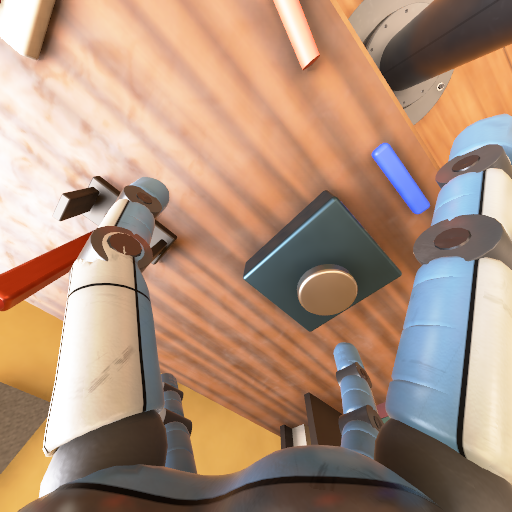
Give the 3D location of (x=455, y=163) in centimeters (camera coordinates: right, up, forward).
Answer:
(6.8, 3.1, 6.9)

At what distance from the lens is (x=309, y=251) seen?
0.796 ft

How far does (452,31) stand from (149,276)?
813mm

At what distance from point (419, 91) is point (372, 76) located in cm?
85.1

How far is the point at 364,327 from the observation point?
0.355 meters

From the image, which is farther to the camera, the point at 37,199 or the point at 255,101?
the point at 37,199

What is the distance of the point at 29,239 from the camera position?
1.006 feet

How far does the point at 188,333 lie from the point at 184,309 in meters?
0.060

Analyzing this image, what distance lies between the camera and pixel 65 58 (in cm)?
20.6

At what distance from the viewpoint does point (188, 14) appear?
0.612 ft

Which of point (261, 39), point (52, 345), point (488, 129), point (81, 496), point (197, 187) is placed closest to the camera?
point (81, 496)

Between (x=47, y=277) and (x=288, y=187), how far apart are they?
0.249 meters

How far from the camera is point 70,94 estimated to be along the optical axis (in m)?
0.220

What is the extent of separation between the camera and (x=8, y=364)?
732 mm

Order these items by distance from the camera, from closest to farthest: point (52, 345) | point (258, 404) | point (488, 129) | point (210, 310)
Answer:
point (488, 129) → point (210, 310) → point (258, 404) → point (52, 345)

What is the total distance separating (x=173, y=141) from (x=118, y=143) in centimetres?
6.6

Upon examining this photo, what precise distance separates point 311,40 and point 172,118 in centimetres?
15.3

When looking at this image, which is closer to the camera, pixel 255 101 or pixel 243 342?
pixel 255 101

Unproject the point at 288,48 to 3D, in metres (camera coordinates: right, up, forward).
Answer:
(0.031, 0.198, 0.194)

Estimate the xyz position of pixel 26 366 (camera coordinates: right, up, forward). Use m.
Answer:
(-0.856, -0.412, 0.759)

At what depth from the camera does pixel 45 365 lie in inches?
31.31

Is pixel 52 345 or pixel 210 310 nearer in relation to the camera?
pixel 210 310

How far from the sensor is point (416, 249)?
0.192ft
